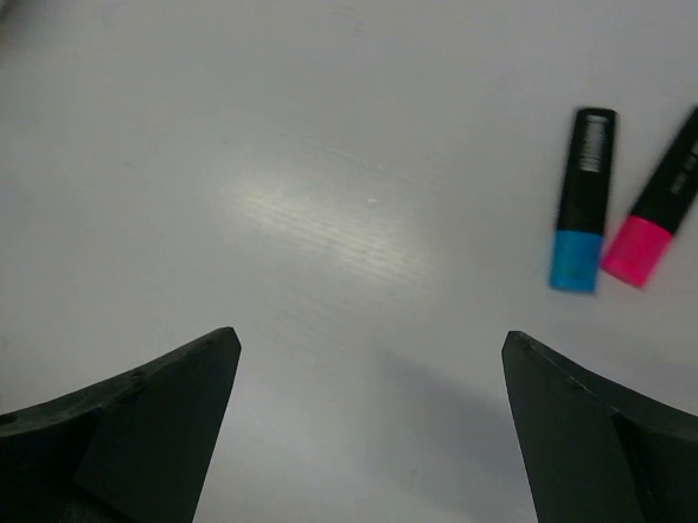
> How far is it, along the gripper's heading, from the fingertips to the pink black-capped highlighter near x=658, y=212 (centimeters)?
~11.1 cm
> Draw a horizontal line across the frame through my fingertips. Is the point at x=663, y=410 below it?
yes
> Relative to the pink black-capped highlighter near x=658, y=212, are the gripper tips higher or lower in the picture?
lower
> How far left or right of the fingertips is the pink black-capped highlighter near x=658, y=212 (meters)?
0.154 m to the right
